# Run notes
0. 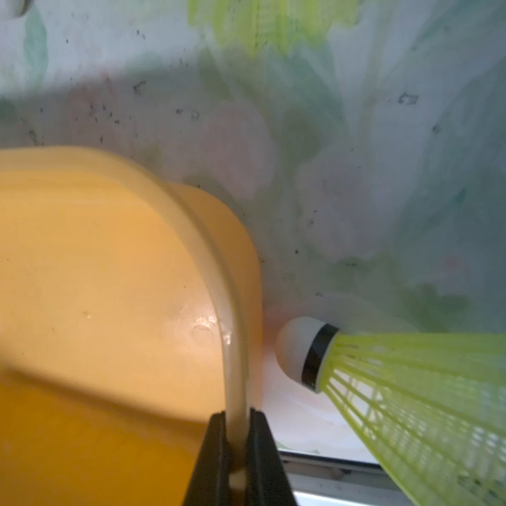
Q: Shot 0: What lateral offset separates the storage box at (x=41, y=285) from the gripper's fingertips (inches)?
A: left 4.9 inches
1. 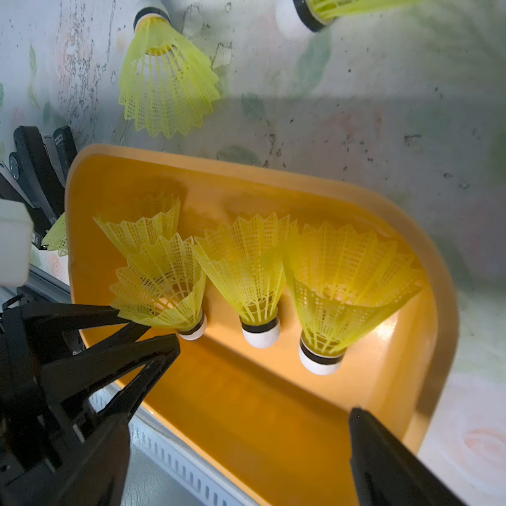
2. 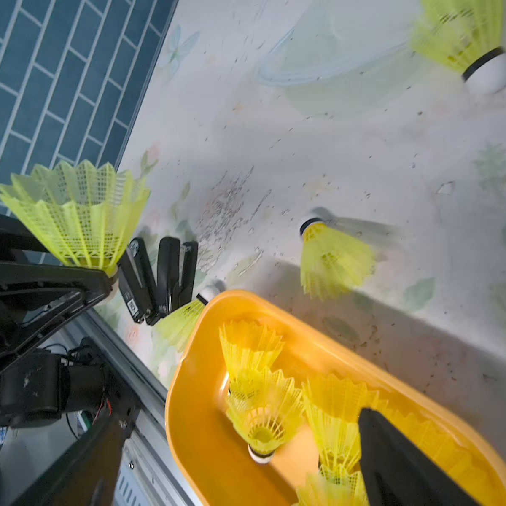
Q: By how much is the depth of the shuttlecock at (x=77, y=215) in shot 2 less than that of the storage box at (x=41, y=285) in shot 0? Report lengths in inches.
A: 1.9 inches
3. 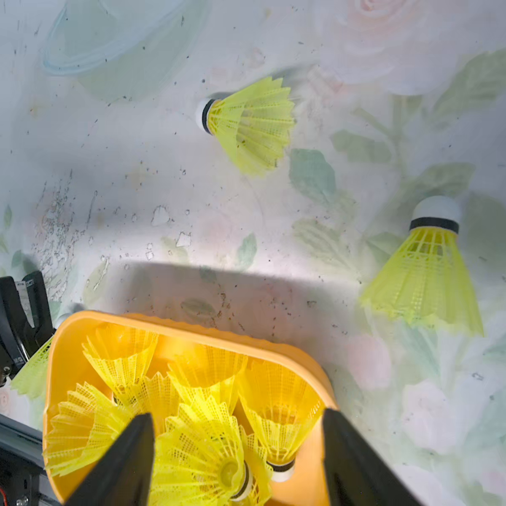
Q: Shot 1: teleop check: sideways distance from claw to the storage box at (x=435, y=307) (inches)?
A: right 2.6 inches
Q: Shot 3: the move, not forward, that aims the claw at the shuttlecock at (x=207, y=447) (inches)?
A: left 0.7 inches, then down 4.7 inches
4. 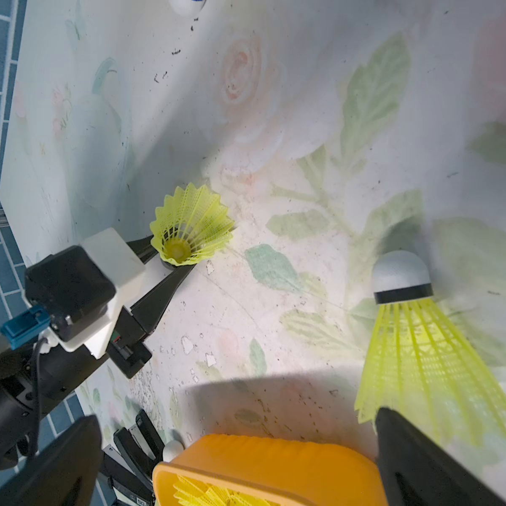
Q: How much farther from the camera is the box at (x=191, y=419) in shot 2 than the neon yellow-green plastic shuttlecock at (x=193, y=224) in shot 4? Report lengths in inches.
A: 3.0 inches
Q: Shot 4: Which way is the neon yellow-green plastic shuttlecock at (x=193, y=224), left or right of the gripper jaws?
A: left
